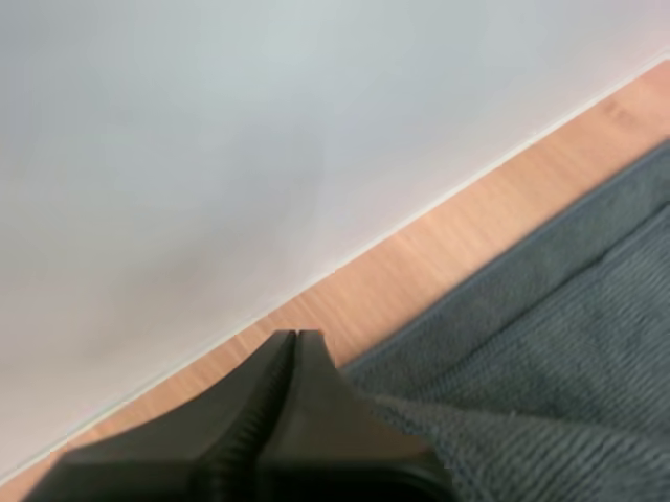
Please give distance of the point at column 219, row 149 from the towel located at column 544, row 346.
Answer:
5.8 in.
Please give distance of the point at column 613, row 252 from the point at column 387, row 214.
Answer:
3.6 in.
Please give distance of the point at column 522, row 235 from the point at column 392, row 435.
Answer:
5.1 in.
